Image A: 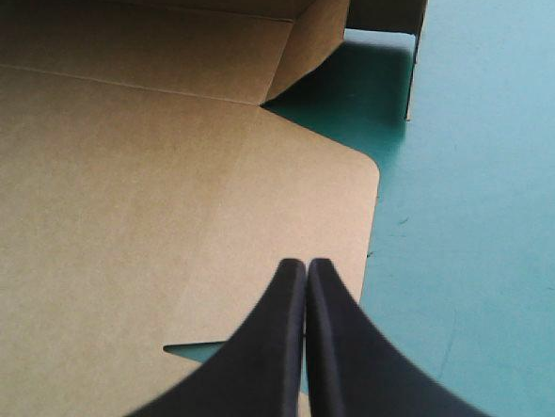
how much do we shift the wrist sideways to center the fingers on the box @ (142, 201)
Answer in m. left by 0.102 meters
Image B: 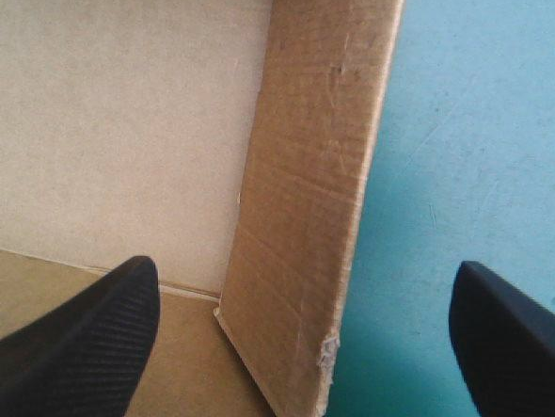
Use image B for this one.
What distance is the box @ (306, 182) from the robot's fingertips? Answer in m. 0.060 meters
